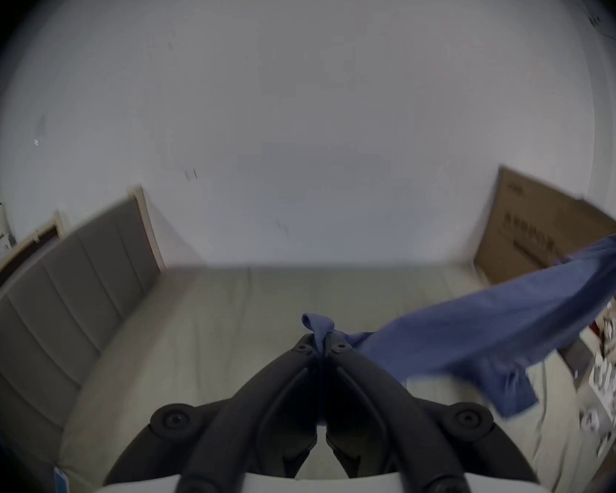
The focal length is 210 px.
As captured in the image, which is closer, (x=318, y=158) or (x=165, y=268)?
(x=318, y=158)

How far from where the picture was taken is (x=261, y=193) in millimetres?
704

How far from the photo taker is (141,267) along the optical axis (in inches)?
26.35

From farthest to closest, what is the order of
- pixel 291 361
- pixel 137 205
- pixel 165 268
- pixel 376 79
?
pixel 165 268 → pixel 137 205 → pixel 376 79 → pixel 291 361

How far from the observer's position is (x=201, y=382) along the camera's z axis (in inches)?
15.04

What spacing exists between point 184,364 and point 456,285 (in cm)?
94.4

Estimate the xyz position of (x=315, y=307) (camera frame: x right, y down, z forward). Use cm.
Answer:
(2.2, 18.5, 61.5)

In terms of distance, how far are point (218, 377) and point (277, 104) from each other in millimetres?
776

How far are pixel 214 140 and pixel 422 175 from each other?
2.422 ft

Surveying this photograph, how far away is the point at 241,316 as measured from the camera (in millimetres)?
582

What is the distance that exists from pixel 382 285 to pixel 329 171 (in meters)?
0.436

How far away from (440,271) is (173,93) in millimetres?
1254

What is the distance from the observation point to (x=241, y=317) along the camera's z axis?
0.579m

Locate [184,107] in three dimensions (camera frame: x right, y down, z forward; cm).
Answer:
(-43.7, -48.2, 54.7)

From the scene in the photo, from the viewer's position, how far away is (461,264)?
807mm

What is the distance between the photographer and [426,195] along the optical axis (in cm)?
69.1

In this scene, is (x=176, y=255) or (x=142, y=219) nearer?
(x=142, y=219)

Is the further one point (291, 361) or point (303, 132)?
point (303, 132)

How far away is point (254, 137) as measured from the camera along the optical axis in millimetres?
612

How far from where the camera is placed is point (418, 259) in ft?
2.706

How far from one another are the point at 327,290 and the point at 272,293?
0.186 m

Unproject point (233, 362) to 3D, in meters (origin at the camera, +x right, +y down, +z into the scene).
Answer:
(-0.184, 0.281, 0.440)

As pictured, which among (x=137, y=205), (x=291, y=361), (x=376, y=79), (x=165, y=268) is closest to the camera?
(x=291, y=361)
